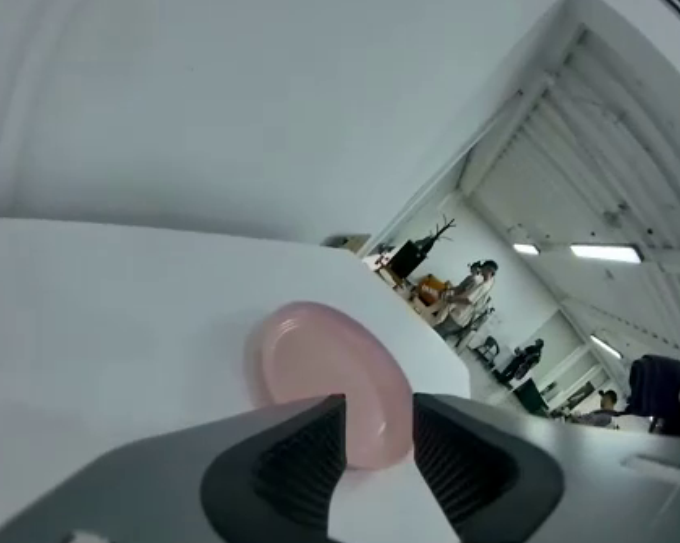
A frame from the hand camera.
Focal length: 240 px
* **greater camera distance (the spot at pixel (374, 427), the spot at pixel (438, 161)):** the spot at pixel (438, 161)
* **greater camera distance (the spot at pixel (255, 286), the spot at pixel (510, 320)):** the spot at pixel (510, 320)
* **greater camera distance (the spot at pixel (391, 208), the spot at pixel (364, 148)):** the spot at pixel (391, 208)
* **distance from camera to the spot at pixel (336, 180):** 0.766m
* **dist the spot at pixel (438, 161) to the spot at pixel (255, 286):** 1.518m
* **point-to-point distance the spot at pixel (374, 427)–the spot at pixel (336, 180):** 0.690m
